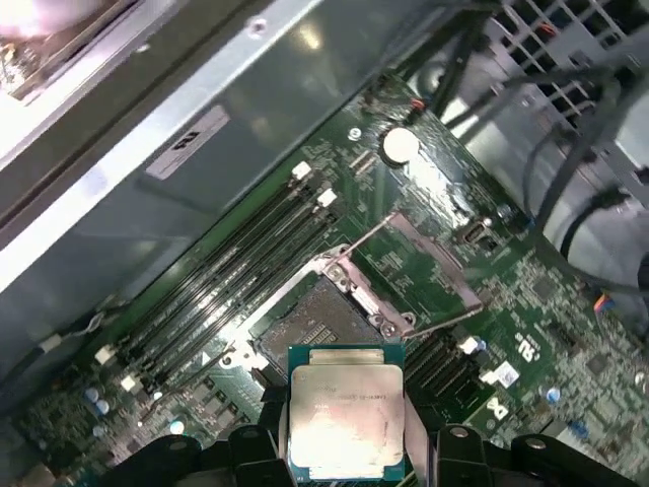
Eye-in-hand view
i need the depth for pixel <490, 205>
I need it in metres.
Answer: About 0.243m.
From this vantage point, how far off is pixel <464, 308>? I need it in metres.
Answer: About 0.242m.
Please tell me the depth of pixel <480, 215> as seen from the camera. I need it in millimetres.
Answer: About 243mm.
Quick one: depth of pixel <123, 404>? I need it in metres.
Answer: About 0.235m.
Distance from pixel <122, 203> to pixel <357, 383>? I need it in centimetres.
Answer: About 10.3cm.
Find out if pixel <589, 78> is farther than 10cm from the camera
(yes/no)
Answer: Yes.
